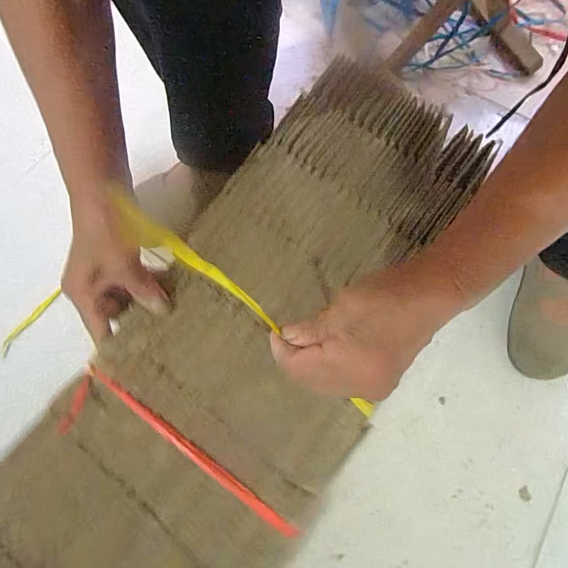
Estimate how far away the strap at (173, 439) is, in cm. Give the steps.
Edge pixels: (82, 376), (294, 537)
Real size ≈ 20.2 cm
Size in pixels = sqrt((294 - 82)^2 + (537 - 376)^2) = 266 px
Focal length ≈ 360 px
Distance = focal length * real size / size in pixels = 360 * 20.2 / 266 = 27.3 cm
